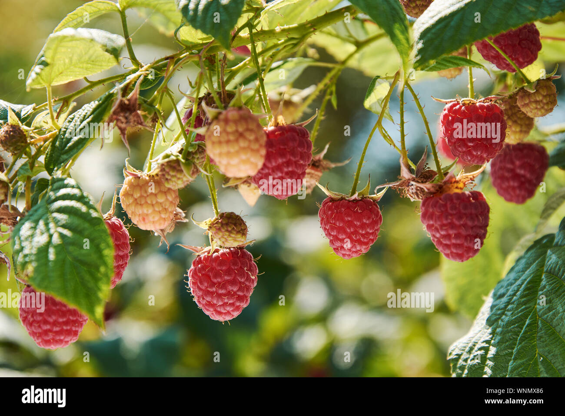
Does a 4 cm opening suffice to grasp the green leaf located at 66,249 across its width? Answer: yep
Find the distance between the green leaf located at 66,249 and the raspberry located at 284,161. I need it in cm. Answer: 6.9
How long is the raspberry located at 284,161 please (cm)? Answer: 2.3
